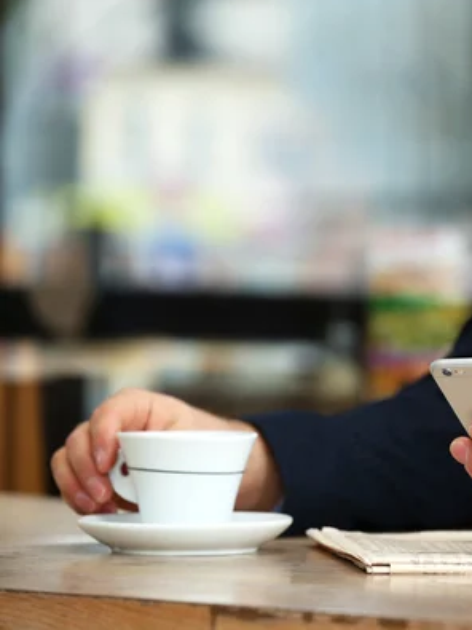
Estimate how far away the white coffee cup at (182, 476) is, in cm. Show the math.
Endpoints: (109, 476), (242, 476)
Actual size ~ 8.9 cm
Size in the image = 242 - 109 = 133 px
Focal length ~ 2770 px
Depth = focal length * actual size / size in the image = 2770 * 8.9 / 133 = 185.4 cm
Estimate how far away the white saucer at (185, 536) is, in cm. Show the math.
Endpoints: (79, 527), (290, 525)
Actual size ~ 13.9 cm
Size in the image = sqrt((290 - 79)**2 + (527 - 525)**2) = 211 px
Depth = focal length * actual size / size in the image = 2770 * 13.9 / 211 = 182.5 cm
